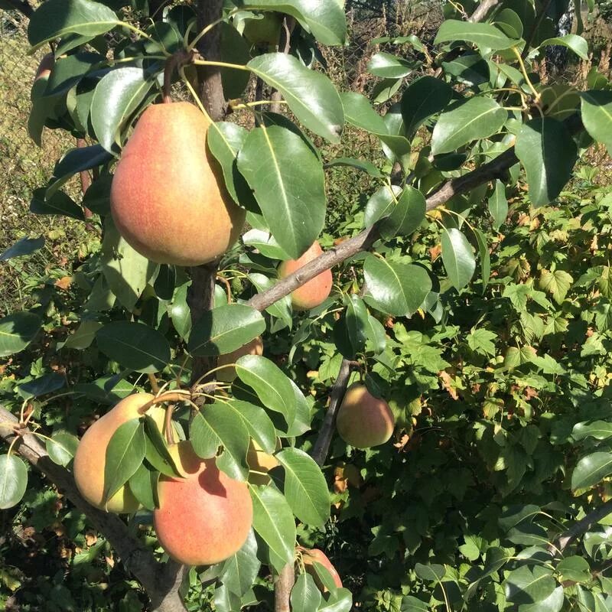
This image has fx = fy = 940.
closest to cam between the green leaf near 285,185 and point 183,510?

That's the green leaf near 285,185.

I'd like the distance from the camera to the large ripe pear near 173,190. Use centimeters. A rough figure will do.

Close to 59 centimeters.

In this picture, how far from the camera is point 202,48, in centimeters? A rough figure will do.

Around 61 centimeters.

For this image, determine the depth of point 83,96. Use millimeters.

Depth: 688 millimeters.

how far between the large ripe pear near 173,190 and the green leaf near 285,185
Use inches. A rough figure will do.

The distance is about 3 inches.

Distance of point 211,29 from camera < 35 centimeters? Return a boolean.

False

